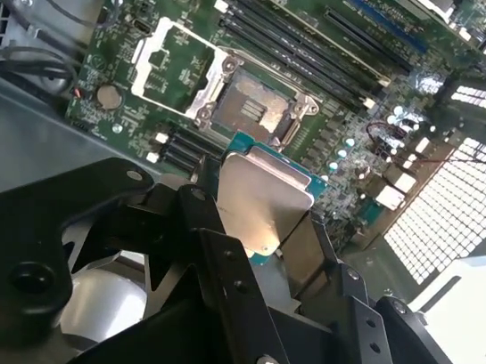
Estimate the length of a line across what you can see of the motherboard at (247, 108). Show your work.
True size ≈ 32.5 cm
Endpoints: (68, 108), (427, 108)
Apparent size = 427 - 68 = 359 px
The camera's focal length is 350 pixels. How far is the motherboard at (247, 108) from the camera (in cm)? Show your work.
Depth = focal length · true size / apparent size = 350 · 32.5 / 359 = 31.7 cm
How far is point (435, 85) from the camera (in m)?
0.312
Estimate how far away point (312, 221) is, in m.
0.146
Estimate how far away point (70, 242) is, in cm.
8.2
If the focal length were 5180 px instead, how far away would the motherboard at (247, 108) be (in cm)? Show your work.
Depth = focal length · true size / apparent size = 5180 · 32.5 / 359 = 468.9 cm
